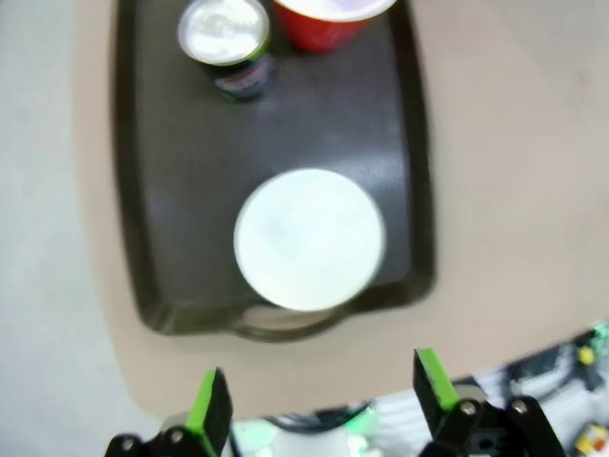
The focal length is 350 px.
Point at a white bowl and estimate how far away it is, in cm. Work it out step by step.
Location: (309, 239)
Edge pixels: (235, 256), (385, 239)
Size in pixels = sqrt((385 - 235)^2 + (256 - 239)^2) = 151 px
Real size: about 11.7 cm
Distance from the camera = focal length * real size / size in pixels = 350 * 11.7 / 151 = 27.1 cm
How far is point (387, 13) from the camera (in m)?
0.293
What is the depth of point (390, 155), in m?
0.320
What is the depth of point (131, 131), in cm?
29.0
